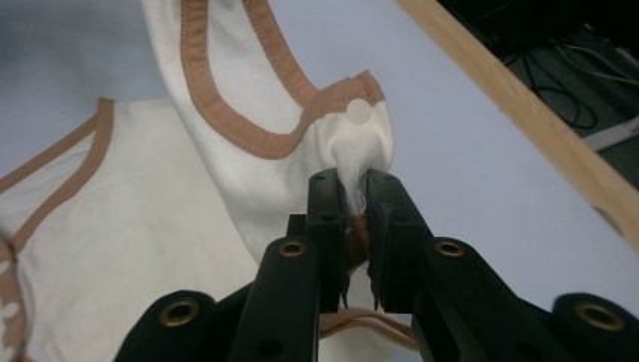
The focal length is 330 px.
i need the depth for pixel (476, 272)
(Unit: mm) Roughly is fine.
around 62 mm
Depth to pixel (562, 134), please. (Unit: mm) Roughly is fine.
around 401 mm
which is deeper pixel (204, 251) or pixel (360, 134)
pixel (204, 251)
